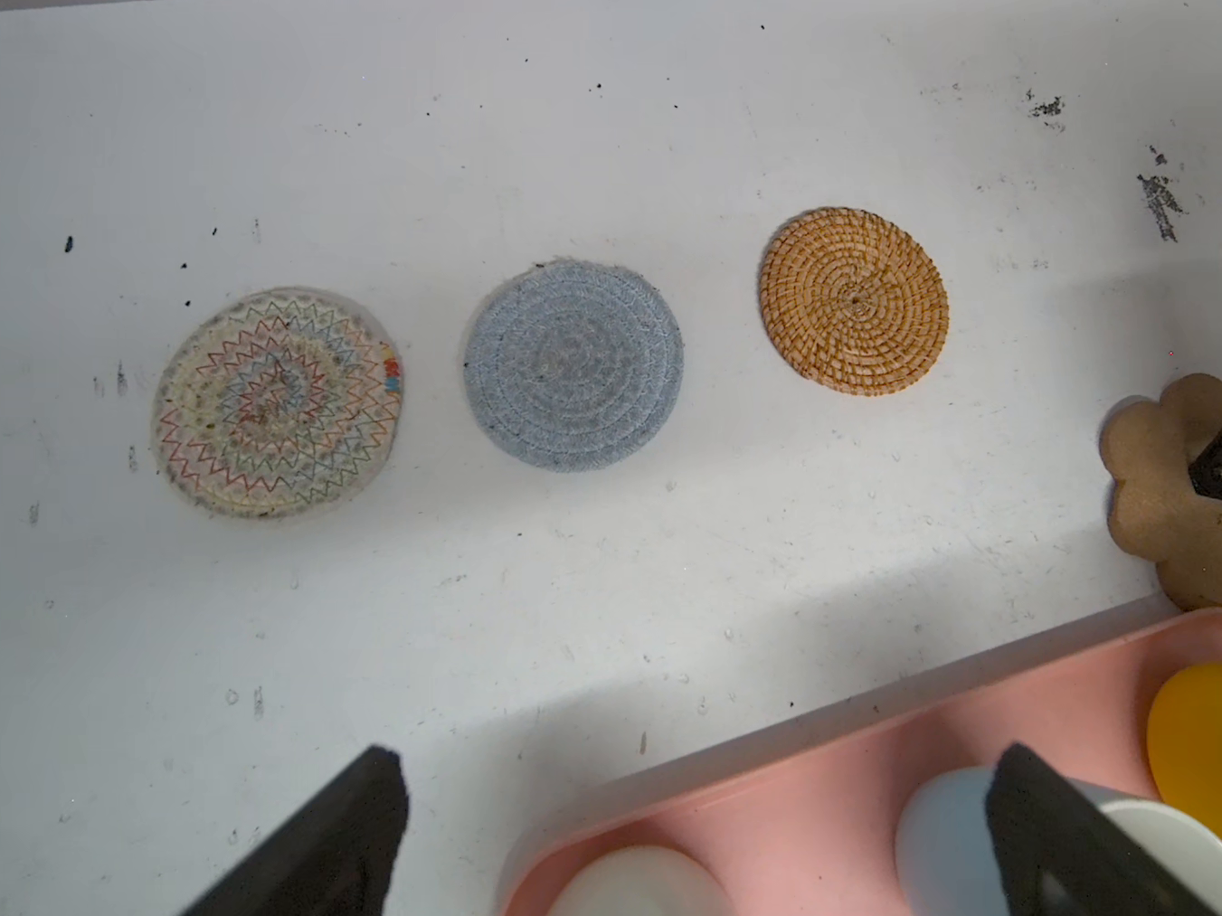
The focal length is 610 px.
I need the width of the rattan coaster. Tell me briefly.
roughly 4.3 inches
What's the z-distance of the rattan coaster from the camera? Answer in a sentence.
Its depth is about 13.2 inches.
